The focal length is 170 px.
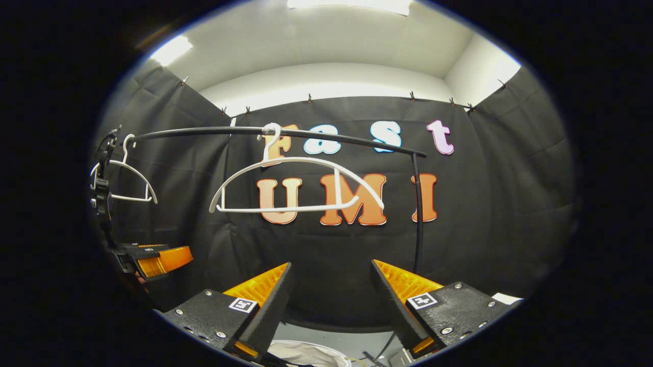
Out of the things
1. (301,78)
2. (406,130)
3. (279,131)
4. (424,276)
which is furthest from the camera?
(301,78)

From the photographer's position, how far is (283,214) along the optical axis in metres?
0.922

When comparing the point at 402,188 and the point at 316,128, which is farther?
the point at 316,128

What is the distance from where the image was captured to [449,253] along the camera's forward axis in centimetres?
65.1

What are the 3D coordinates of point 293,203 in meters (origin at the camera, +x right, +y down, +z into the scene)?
(-0.198, 0.109, 0.936)

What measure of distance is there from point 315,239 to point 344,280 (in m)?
0.307

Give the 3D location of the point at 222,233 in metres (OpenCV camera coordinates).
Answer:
(-0.689, 0.347, 0.870)

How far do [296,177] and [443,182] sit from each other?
873 millimetres

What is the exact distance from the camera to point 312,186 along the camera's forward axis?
0.937 m

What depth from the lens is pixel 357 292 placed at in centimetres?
70.3

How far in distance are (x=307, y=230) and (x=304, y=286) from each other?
39.5cm

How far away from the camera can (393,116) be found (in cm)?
90.3

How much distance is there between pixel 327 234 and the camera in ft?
2.723

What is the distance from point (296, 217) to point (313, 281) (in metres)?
0.436

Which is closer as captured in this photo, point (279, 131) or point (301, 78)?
point (279, 131)

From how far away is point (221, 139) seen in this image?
111.5 centimetres

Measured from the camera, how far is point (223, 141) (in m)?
1.141
